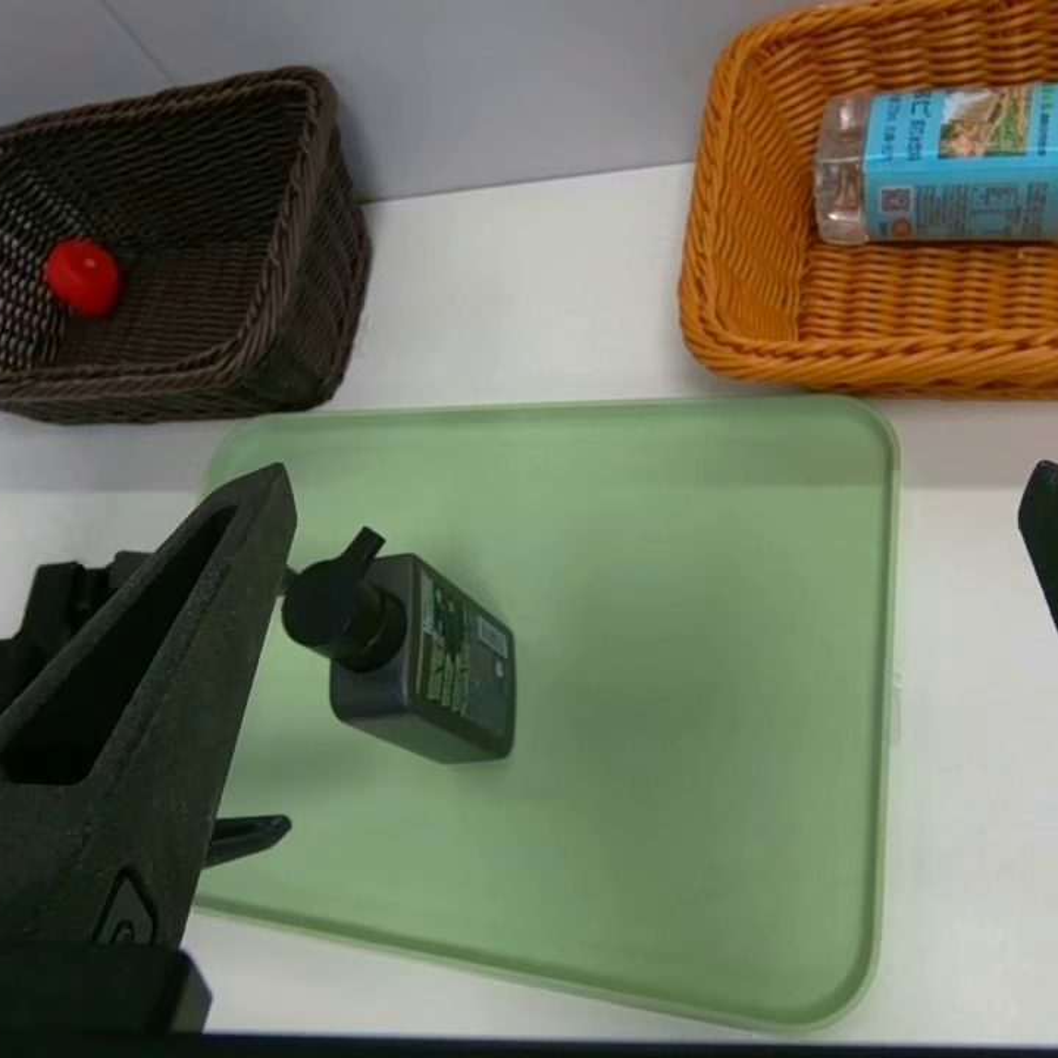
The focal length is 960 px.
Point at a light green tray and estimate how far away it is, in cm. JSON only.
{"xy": [632, 864], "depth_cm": 39.8}
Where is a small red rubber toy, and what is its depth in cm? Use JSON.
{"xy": [84, 274], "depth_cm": 62.2}
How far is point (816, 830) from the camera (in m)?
0.379
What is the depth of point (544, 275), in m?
0.550
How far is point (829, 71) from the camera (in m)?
0.458
